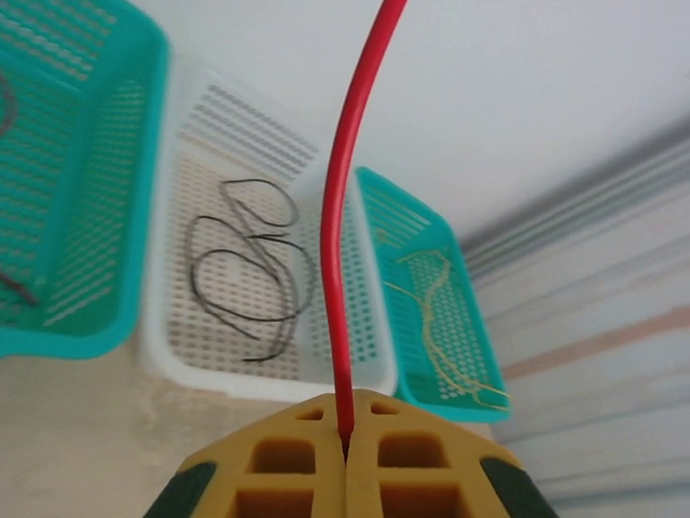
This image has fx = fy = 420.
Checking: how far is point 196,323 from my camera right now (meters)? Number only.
0.410

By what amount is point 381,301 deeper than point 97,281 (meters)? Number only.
0.191

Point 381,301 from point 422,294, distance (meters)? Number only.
0.273

